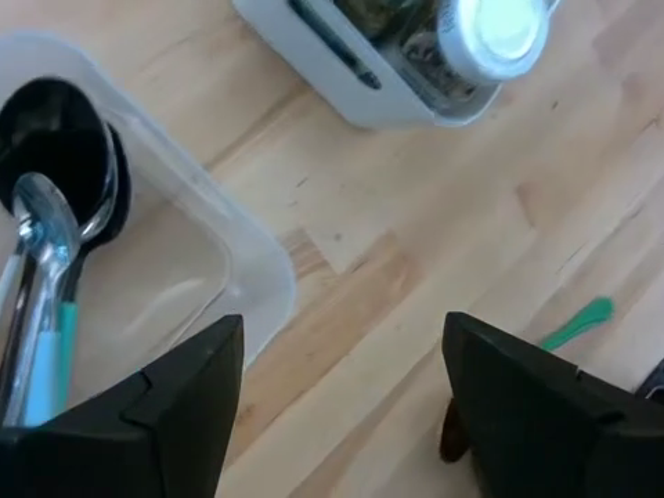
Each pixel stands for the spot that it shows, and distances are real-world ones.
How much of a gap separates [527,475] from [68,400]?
0.226 meters

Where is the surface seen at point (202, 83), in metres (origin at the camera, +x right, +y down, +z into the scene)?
(-0.069, -0.088, 0.234)

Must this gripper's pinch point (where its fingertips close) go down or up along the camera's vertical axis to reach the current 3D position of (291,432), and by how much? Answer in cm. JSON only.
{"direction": "down", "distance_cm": 9.4}

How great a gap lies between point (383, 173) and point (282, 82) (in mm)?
82

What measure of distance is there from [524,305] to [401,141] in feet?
0.520

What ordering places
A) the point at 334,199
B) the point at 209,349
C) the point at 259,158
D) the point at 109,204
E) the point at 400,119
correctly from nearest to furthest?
the point at 209,349, the point at 109,204, the point at 400,119, the point at 259,158, the point at 334,199

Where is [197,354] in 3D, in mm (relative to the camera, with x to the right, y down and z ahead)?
(-24, 19, 79)

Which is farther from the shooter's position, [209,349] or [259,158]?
[259,158]

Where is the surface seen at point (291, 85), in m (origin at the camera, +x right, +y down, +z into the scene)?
(-0.024, -0.093, 0.254)

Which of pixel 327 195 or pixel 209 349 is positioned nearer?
pixel 209 349

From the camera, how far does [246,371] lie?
0.260 m

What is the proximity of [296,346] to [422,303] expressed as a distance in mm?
91

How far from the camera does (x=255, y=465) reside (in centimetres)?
26.8

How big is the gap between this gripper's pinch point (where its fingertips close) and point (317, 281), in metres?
0.163

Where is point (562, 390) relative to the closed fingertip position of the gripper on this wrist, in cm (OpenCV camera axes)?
(3.1, 0.1, -4.1)

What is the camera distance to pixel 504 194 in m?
0.324

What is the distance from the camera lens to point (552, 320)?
0.355m

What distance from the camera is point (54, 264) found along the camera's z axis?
0.187 meters

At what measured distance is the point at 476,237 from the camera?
31.7 centimetres

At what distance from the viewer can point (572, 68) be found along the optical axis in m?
0.338

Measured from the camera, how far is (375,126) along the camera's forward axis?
0.250 m

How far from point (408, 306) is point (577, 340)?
165 mm

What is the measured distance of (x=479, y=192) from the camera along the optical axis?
0.315m

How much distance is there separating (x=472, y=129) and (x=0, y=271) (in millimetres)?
288

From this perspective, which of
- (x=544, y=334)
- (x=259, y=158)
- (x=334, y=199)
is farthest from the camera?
(x=544, y=334)

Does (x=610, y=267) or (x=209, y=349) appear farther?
(x=610, y=267)

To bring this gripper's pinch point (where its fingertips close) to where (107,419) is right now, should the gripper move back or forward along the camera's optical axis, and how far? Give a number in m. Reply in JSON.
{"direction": "back", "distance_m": 0.053}
